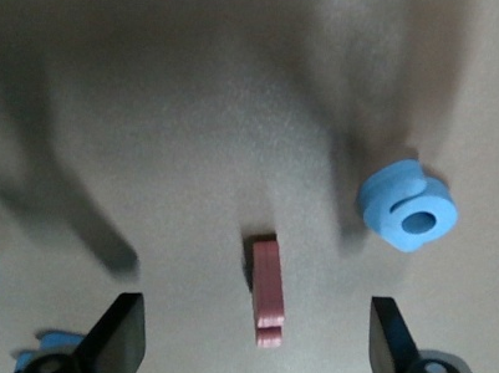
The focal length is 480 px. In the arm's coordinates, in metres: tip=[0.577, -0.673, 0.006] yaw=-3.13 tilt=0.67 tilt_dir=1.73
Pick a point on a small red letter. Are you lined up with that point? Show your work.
Small red letter: at (266, 290)
Spot straight below the gripper: (254, 291)
Error right in the picture ≈ 0.004 m
Error up in the picture ≈ 0.025 m
Picture right, in the arm's axes = (cos(yaw), sin(yaw)) = (cos(-3.13), sin(-3.13)) = (-1.000, -0.012)
Picture up, in the arm's axes = (-sin(yaw), cos(yaw)) = (0.012, -1.000)
Move = error right × picture right + error up × picture up = 0.004 × (-1.000, -0.012) + 0.025 × (0.012, -1.000) = (-0.004, -0.025) m
Goal = tip + move = (0.577, -0.673) + (-0.004, -0.025) = (0.573, -0.698) m
Distance to move = √((-0.004)² + (-0.025)²) = 0.025 m
Lined up (within 0.02 m)? 0.025 ≥ 0.02, so no
